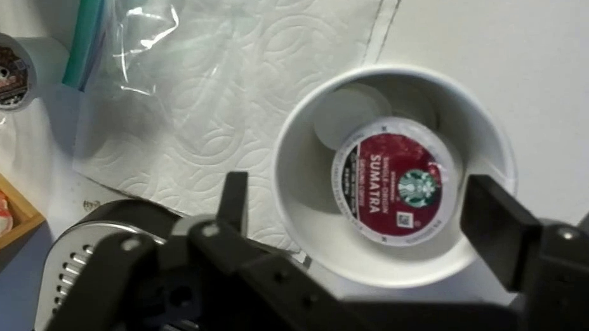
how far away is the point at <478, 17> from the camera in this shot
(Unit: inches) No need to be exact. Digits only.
10
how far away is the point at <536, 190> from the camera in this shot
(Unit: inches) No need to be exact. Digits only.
11
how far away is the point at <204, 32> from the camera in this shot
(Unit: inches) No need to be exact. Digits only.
11
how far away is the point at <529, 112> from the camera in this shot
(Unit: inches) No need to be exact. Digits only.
11
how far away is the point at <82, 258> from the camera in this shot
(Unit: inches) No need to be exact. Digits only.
13
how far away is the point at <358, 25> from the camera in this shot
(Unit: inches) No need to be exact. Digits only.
11
